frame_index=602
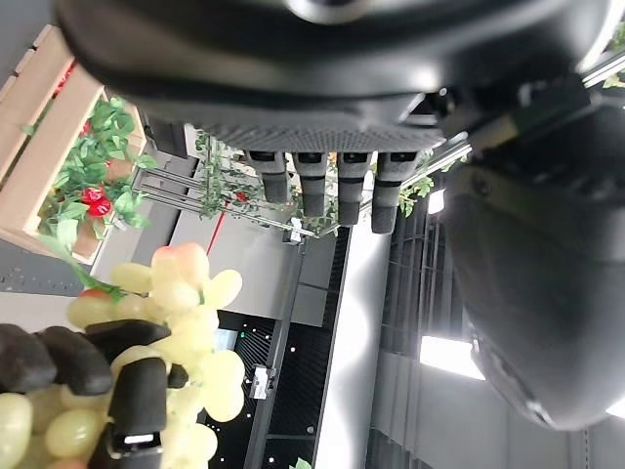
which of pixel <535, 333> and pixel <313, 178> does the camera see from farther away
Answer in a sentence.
Comparing how far pixel <535, 333> and pixel <313, 178> are from the camera, the farther is pixel <313, 178>.
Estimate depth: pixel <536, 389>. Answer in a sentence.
Pixel <536, 389> appears at a camera distance of 7.6 cm.
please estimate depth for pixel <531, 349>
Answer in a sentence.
Pixel <531, 349> lies at roughly 7.2 cm from the camera.
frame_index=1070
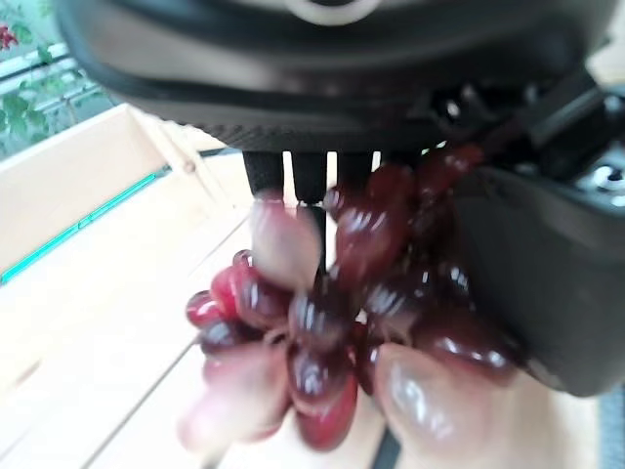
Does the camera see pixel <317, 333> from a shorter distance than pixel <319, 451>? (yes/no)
Yes.
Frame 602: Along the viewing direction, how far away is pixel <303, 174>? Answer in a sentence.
Pixel <303, 174> lies at roughly 16.1 cm from the camera.
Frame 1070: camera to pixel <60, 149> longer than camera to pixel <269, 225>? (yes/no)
Yes.
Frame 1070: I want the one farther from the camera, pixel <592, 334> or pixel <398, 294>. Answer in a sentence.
Given pixel <592, 334> and pixel <398, 294>, the farther one from the lens is pixel <398, 294>.
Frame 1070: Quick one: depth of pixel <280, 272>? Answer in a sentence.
The estimated depth of pixel <280, 272> from the camera is 9.0 cm.
